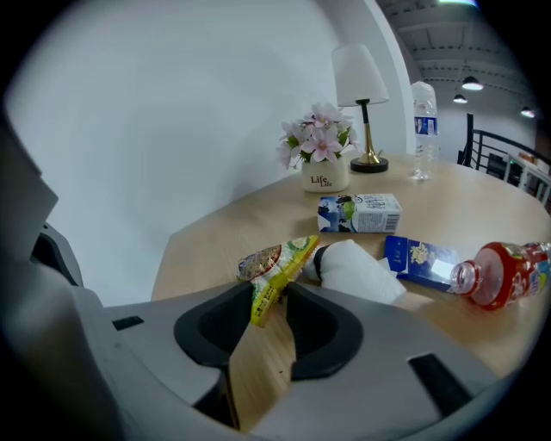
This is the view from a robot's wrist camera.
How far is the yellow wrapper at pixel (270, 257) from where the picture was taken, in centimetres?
Roughly 11.0 centimetres.
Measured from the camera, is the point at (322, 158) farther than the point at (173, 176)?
No.
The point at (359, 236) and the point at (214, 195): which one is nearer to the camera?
The point at (359, 236).
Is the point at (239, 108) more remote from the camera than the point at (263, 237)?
Yes.
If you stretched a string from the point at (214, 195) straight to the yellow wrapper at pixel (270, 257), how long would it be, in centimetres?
Roughly 38.0 centimetres.
